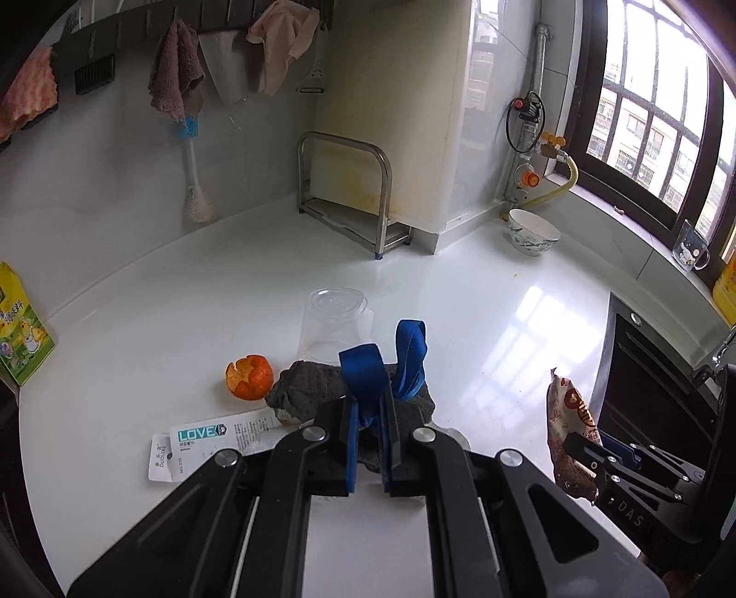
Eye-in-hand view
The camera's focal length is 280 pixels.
Question: Give me the range from the camera to point (393, 516).
Answer: approximately 18.3 centimetres

Question: Give the pixel coordinates of a blue ribbon.
Answer: (366, 373)

Question: Where in the image do you see an orange peel, and how far from the camera (in cm)?
Answer: (249, 377), 23.0 centimetres

Question: closest to cam between the grey cloth at (313, 389) and point (526, 175)?
Answer: the grey cloth at (313, 389)

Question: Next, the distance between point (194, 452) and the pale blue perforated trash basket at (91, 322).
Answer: pale blue perforated trash basket not found

